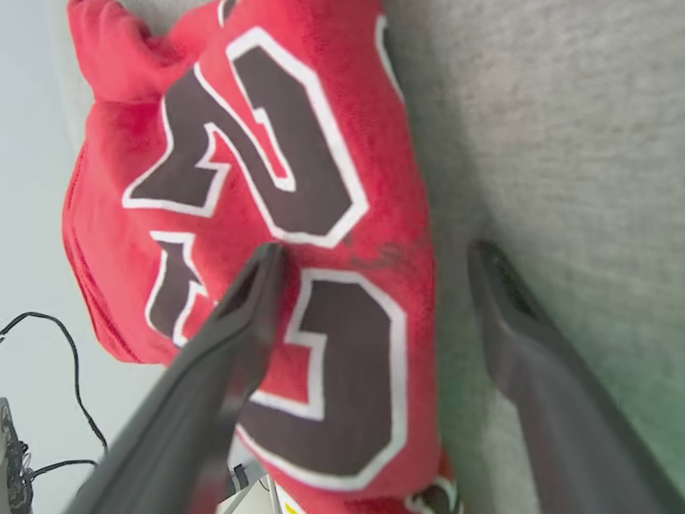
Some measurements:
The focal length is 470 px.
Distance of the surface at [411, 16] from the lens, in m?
Looks like 0.082 m.
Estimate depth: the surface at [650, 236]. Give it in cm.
It's roughly 5.9 cm from the lens.
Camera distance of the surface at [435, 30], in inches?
It's roughly 3.1 in from the lens.
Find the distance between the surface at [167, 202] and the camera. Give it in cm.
It's roughly 13.1 cm from the lens.
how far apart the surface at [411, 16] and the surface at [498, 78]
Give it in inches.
Best guess: 0.9 in.
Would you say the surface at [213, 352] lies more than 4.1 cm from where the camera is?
Yep
